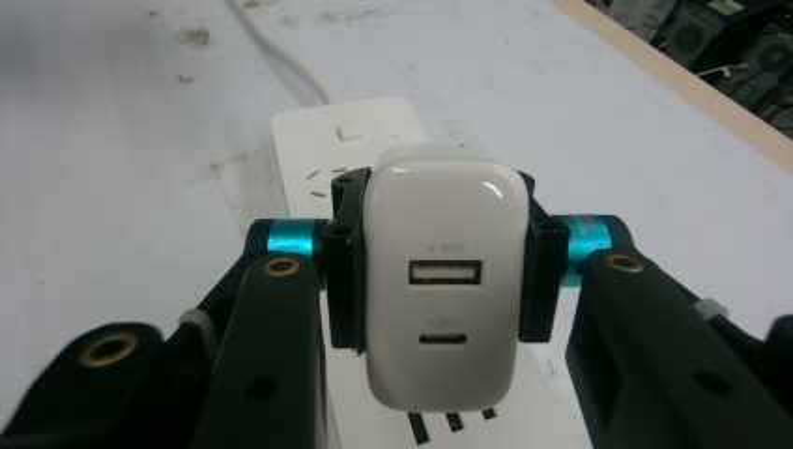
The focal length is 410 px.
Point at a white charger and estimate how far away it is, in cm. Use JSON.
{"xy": [447, 199], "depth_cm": 7.9}
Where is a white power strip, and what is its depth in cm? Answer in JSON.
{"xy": [333, 137], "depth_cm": 23.5}
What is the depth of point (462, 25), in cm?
37.5
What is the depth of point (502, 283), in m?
0.082
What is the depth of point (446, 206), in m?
0.079
